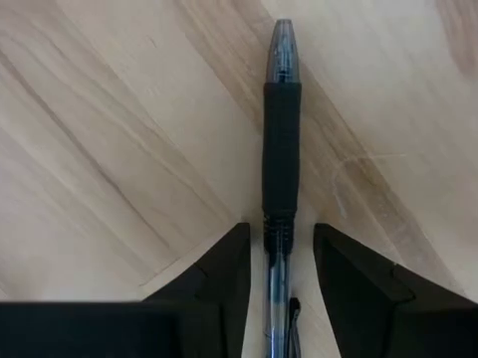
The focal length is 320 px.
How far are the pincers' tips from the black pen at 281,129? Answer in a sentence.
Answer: The black pen at 281,129 lies roughly 4.4 cm from the fingertips.
